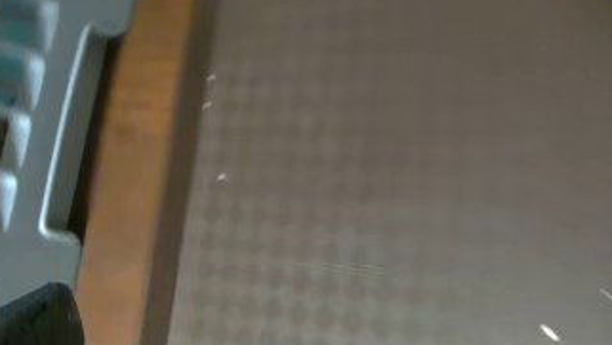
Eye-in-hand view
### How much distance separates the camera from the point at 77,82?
0.450 m

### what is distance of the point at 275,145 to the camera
0.389 m

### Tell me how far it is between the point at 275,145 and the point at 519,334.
0.180 m

